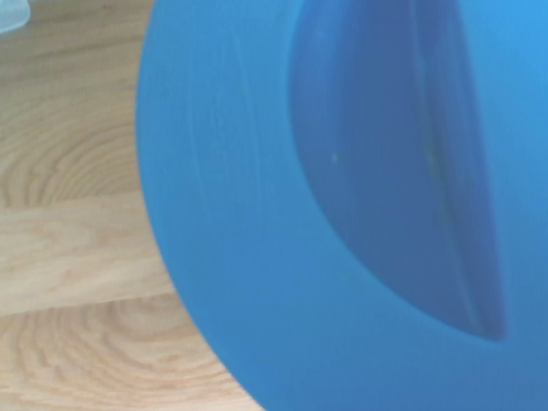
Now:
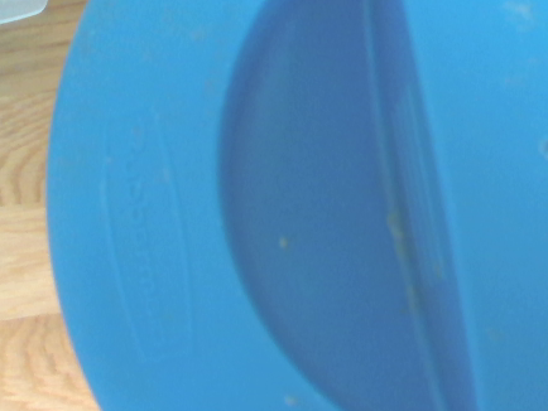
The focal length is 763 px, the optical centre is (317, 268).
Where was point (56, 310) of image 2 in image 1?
[45, 306]
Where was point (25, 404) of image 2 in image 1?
[18, 396]
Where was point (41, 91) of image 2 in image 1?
[27, 100]
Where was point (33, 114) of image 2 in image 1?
[20, 121]
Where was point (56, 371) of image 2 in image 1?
[46, 363]
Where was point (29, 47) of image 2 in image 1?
[16, 59]
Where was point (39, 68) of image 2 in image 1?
[26, 79]
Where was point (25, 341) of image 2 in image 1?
[17, 336]
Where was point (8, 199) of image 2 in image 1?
out of view
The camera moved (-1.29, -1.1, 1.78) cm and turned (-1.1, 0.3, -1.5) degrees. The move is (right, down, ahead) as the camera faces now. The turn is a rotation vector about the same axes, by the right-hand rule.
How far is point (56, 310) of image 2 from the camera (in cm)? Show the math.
In image 1: (45, 306)
Lens distortion: small
With the camera's turn undone = (45, 306) rotated by (1.1, -0.3, 1.5) degrees = (40, 284)
Shift in y = 284 − 310 = -26 px
Pixels from centre = 284 − 268 = 16 px
Depth = (focal length × move down − pixels from centre × move ahead) / shift = (763 × (-1.1) − 16 × 1.78) / (-26) = (-839.3 − 28.48) / (-26) = -867.78 / (-26) = 33.4 cm
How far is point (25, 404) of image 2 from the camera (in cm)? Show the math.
In image 1: (18, 396)
Lens distortion: small
With the camera's turn undone = (18, 396) rotated by (1.1, -0.3, 1.5) degrees = (11, 373)
Shift in y = 373 − 404 = -31 px
Pixels from centre = 373 − 268 = 105 px
Depth = (focal length × move down − pixels from centre × move ahead) / shift = (763 × (-1.1) − 105 × 1.78) / (-31) = (-839.3 − 186.9) / (-31) = -1026.2 / (-31) = 33.1 cm
